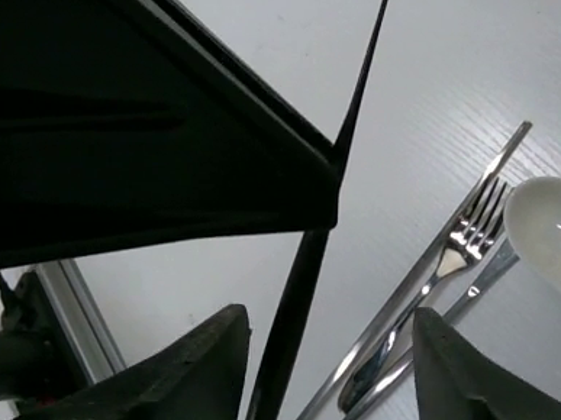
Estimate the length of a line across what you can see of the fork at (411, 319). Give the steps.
Actual span ≈ 15.9 cm
Edges: (345, 410), (508, 187)
Apparent span = √((508 − 345)² + (410 − 187)²) = 276 px
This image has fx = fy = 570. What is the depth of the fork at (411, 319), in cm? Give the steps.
Distance from the camera = focal length × actual span ÷ apparent span = 570 × 15.9 ÷ 276 = 32.8 cm
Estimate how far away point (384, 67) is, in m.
0.356
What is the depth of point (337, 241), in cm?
36.0
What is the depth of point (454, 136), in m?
0.322
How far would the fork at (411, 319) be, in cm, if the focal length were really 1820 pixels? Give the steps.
Distance from the camera = focal length × actual span ÷ apparent span = 1820 × 15.9 ÷ 276 = 104.8 cm
